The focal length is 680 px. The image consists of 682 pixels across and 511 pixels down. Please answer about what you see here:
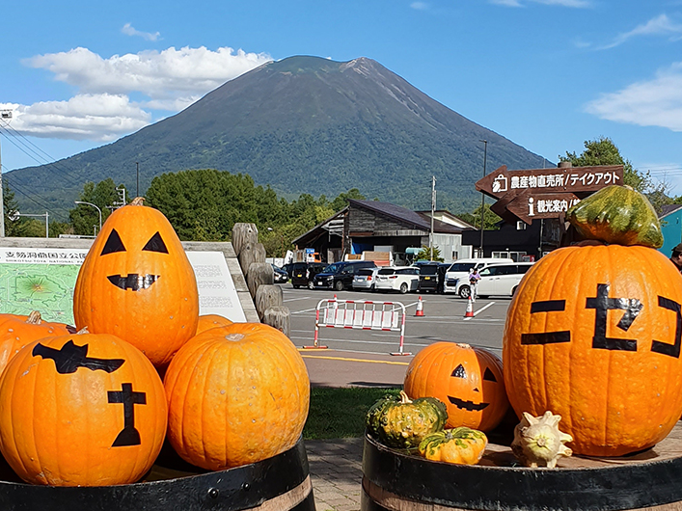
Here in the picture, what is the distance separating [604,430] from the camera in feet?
8.95

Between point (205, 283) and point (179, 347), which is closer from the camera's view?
point (179, 347)

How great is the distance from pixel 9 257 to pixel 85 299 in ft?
16.4

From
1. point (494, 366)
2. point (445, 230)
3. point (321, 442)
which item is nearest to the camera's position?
point (494, 366)

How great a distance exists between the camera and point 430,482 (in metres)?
2.49

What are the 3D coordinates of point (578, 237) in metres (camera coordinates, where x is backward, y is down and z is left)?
(-4.44, -0.11, -1.53)

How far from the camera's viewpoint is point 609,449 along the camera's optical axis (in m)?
2.77

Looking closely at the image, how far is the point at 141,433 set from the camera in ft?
8.22

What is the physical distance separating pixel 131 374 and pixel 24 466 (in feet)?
1.57

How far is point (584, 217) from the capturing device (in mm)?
2899

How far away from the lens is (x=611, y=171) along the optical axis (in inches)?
250

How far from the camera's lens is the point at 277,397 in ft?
9.08

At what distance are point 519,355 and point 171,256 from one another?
1565 mm

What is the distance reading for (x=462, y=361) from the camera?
10.9 ft

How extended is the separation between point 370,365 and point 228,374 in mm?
10062

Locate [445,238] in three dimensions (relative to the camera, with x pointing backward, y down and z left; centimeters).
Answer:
(-6359, -156, -965)

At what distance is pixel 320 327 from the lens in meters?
20.1

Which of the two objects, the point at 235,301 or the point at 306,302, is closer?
the point at 235,301

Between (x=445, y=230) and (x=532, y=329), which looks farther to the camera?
(x=445, y=230)

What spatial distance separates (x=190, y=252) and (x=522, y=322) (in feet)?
19.2

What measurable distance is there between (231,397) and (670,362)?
1745 millimetres

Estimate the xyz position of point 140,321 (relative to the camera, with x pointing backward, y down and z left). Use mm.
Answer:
(-2907, 283, 859)

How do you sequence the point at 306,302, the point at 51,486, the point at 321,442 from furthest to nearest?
the point at 306,302
the point at 321,442
the point at 51,486
